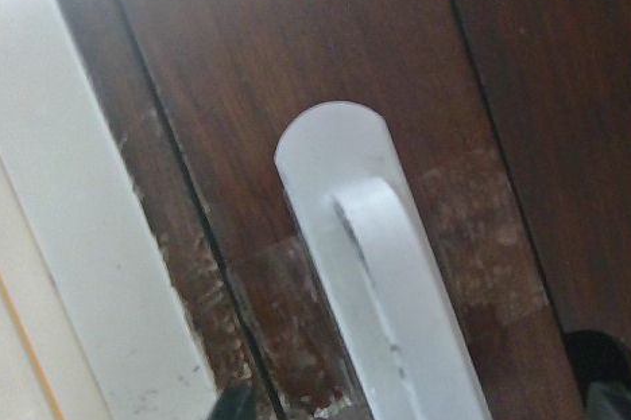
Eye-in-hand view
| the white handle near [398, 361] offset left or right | Left by 6 millimeters |
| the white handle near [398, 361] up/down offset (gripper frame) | Up by 16 millimeters |
